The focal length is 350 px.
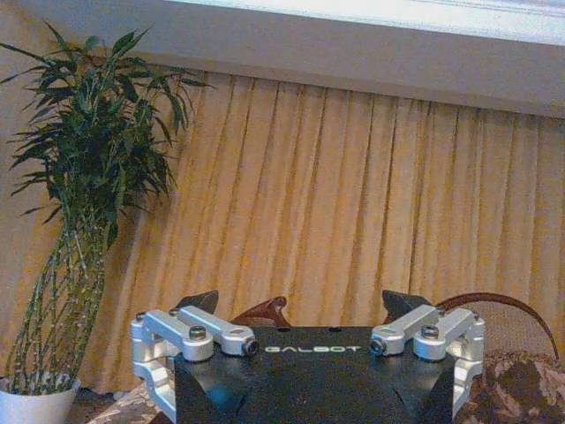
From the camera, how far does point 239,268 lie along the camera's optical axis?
7.684 ft

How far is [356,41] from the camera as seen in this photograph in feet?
6.056

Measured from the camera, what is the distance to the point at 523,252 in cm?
227.5

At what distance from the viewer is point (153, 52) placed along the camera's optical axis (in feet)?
7.631

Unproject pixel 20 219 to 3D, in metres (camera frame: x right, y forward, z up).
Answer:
(-1.707, 2.239, -0.023)

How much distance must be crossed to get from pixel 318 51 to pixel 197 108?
0.984 m

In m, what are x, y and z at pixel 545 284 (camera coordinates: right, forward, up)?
(1.698, 2.239, -0.448)

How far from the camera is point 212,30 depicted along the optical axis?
196.0cm

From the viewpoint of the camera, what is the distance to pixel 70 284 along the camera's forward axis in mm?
1701

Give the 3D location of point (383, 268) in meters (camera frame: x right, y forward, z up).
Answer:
(0.646, 2.252, -0.343)

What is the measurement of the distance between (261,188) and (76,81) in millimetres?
1215

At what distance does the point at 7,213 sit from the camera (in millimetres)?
2189

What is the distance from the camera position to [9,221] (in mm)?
2212

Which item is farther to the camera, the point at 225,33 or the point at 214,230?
the point at 214,230

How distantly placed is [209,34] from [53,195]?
1.244 metres

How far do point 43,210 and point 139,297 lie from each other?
899 millimetres

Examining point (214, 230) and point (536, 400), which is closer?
point (536, 400)

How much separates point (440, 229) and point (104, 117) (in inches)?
82.81

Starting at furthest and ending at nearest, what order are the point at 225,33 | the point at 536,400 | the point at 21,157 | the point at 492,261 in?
the point at 492,261
the point at 225,33
the point at 21,157
the point at 536,400

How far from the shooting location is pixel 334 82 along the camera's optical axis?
93.60 inches

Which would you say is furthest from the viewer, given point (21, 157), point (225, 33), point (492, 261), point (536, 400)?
point (492, 261)

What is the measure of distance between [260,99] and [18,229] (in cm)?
185.5

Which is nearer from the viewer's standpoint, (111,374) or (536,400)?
(536,400)
